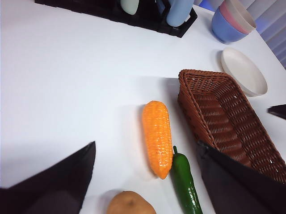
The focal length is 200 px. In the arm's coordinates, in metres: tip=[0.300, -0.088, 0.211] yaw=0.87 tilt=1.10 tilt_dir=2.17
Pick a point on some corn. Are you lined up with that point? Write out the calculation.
Corn: pixel (158, 137)
Where the gripper would land if lowered vertically: (81, 207)
Gap right in the image ~ 0.089 m
Gap up in the image ~ 0.100 m
Image right, in the arm's axes = (cos(yaw), sin(yaw)) = (cos(0.87), sin(0.87)) = (0.645, 0.764)
Image up, in the arm's axes = (-sin(yaw), cos(yaw)) = (-0.764, 0.645)
Move = gap right * image right + gap up * image up = 0.089 * (0.645, 0.764) + 0.100 * (-0.764, 0.645) = (-0.019, 0.132) m
Goal = tip + move = (0.300, -0.088) + (-0.019, 0.132) = (0.281, 0.044) m
Length of the move = sqrt((-0.019)**2 + 0.132**2) = 0.133 m
Lined up (within 0.02 m)? 0.133 >= 0.02, so no
